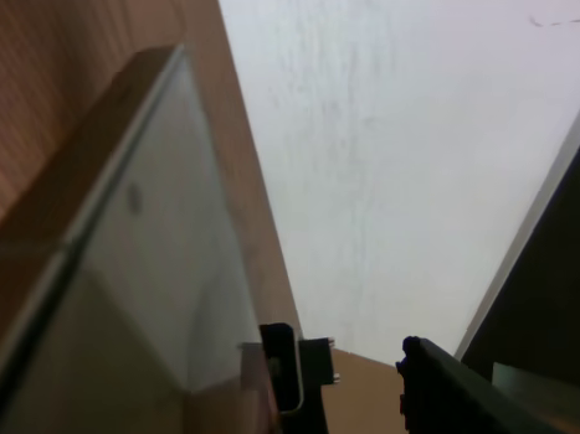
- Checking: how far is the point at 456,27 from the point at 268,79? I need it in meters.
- distance from the point at 456,27 to the point at 268,79 is roughly 0.202 m
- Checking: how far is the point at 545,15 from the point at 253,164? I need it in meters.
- distance from the point at 545,15 to the point at 253,164 is roughly 0.368 m
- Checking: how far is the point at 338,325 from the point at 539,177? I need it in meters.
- distance from the point at 338,325 to the point at 539,177 is roughly 0.624 m
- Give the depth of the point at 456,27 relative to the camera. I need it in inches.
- From where the picture was taken, the point at 456,27 is about 13.9 in away.
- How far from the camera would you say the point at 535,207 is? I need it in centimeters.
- The point at 535,207 sits 49.5 cm from the camera.
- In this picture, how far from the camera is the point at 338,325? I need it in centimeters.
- In camera coordinates, the point at 338,325 has a depth of 97.6 cm.
